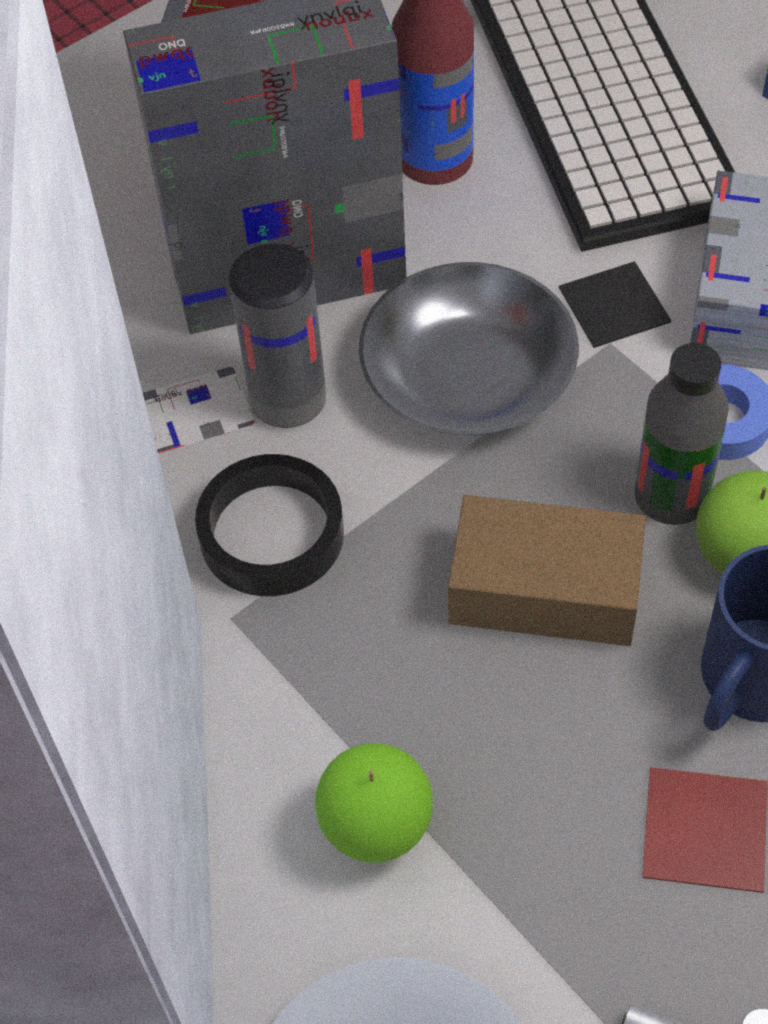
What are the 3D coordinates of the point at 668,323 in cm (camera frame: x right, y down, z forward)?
(20.0, -13.3, 121.7)

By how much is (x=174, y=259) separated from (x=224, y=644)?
0.871 ft

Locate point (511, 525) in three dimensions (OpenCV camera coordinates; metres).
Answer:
(0.079, 0.008, 1.073)

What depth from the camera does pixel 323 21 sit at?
3.496 feet

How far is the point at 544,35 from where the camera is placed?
1358 mm

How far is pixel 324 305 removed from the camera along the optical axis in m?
1.238

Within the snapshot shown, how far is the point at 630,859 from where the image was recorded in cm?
100.0

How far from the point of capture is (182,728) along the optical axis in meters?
0.936

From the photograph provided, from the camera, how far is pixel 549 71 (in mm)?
1336

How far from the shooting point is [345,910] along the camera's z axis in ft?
3.251

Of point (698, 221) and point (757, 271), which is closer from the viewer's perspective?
point (757, 271)

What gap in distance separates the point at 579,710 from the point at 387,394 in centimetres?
25.7

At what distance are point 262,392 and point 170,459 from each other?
0.263 ft

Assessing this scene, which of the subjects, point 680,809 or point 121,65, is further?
point 121,65

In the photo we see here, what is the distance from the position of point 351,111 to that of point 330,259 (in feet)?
0.440

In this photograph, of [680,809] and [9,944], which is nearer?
[9,944]

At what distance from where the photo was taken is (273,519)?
3.738 ft
